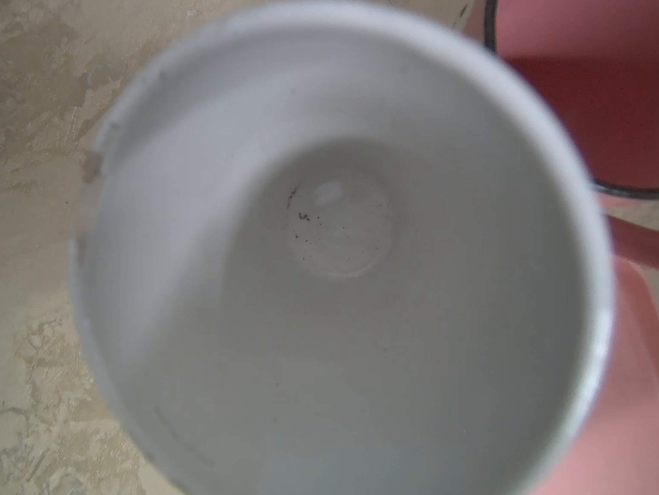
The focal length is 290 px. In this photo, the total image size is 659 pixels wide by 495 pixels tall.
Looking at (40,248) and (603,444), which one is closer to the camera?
(40,248)

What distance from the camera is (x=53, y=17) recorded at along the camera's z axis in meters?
0.185

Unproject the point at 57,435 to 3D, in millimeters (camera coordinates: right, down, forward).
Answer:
(-196, 127, 189)

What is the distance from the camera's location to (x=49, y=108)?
18.5 centimetres

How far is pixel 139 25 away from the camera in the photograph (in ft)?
0.621

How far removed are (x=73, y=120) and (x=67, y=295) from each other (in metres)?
0.119

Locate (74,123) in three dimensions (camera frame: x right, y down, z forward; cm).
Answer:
(-18.5, -8.4, 18.7)

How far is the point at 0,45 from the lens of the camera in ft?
0.599

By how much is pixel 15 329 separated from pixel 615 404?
1.351 feet

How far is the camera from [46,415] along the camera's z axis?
18.8cm

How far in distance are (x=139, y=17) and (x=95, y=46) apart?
0.124ft

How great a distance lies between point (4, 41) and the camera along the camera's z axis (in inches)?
7.19

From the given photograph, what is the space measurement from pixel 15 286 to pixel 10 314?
0.064 feet

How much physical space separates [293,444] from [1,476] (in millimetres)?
278

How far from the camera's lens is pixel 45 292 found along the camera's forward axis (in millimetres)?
187

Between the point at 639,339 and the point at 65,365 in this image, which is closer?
the point at 65,365

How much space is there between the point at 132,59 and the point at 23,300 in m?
0.182

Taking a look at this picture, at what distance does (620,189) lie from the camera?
83 millimetres

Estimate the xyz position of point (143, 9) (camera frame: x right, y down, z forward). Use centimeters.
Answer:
(-13.4, -16.0, 18.9)

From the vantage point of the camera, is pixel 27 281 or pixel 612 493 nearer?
pixel 27 281

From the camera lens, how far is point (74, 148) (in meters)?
0.187
